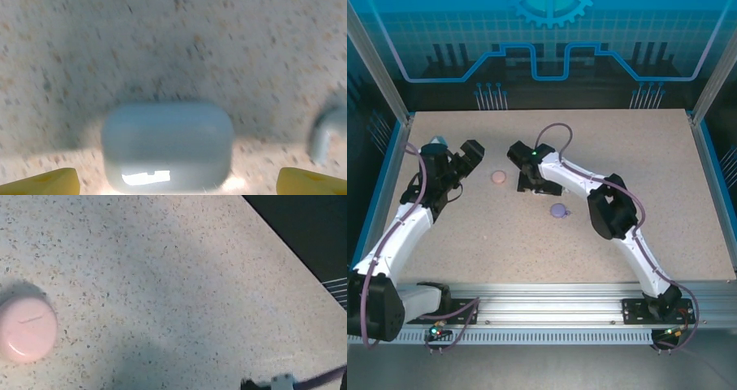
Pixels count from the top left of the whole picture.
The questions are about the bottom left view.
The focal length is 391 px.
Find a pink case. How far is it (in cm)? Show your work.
Position in the image: (24, 326)
Endpoints: (23, 362), (25, 296)
Size in pixels = sqrt((25 - 23)**2 + (362 - 296)**2) = 66 px
Real size ~ 4.7 cm
Depth = focal length * real size / size in pixels = 391 * 4.7 / 66 = 27.8 cm
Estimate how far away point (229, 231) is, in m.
0.544
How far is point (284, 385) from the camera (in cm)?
27.5
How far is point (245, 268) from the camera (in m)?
0.549
